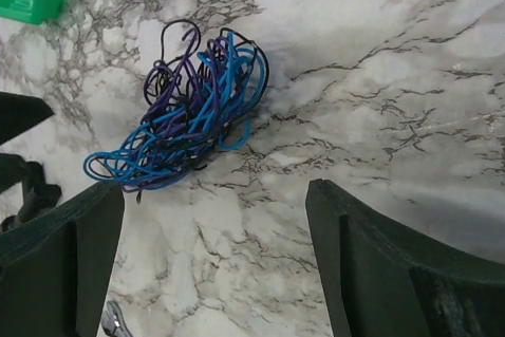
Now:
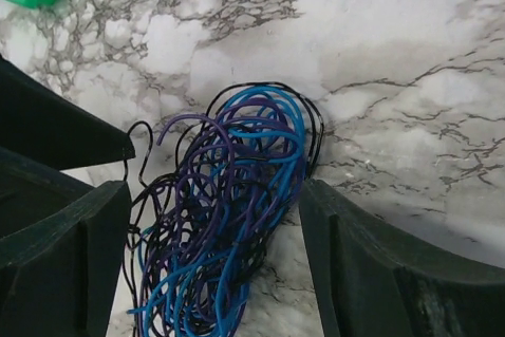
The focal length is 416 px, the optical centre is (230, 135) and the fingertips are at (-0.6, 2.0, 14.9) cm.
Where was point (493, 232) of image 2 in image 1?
[427, 193]
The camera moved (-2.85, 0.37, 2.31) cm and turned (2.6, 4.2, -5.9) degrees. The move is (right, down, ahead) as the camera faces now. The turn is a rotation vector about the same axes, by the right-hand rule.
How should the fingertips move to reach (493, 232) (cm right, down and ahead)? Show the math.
Same point in image 1: (427, 193)
Lens distortion: small
With the camera's turn undone = (427, 193) rotated by (-2.6, -4.2, 5.9) degrees = (385, 228)
Disparity in x = 385 - 493 = -108 px
Pixels from centre = 385 - 230 = 155 px
Depth = (focal length * move right - pixels from centre * move ahead) / disparity = (416 * (-2.85) - 155 * 2.31) / (-108) = (-1185.6 - 358.05) / (-108) = -1543.65 / (-108) = 14.3 cm
Right of the camera = (x - centre x) * depth / focal length = (493 - 230) * 14.3 / 416 = 9.0 cm
Down from the camera = (y - centre y) * depth / focal length = (232 - 135) * 14.3 / 416 = 3.3 cm
Offset = (right, down, depth) - fingertips = (9.0, 3.3, 14.3) - (-0.6, 2.0, 14.9) = (9.6, 1.3, -0.6) cm
If I closed now, would that point be between the fingertips? no
